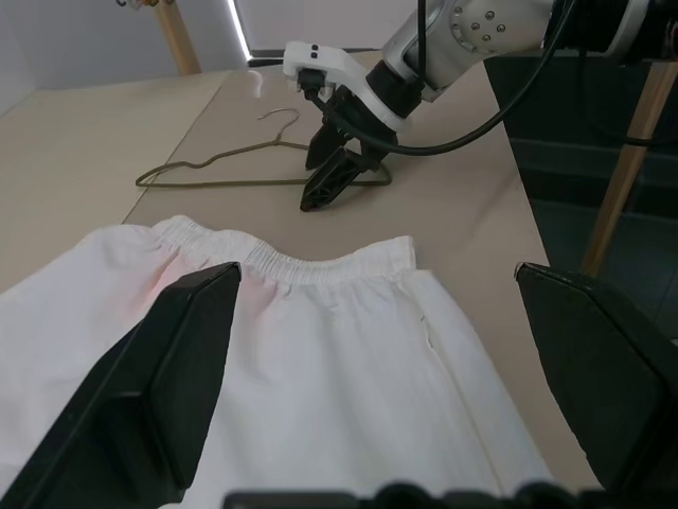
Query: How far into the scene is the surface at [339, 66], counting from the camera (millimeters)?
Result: 333 mm
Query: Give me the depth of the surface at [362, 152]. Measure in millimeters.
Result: 369 mm
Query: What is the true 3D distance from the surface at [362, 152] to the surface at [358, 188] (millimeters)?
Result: 41 mm
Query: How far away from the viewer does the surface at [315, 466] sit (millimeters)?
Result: 221 mm
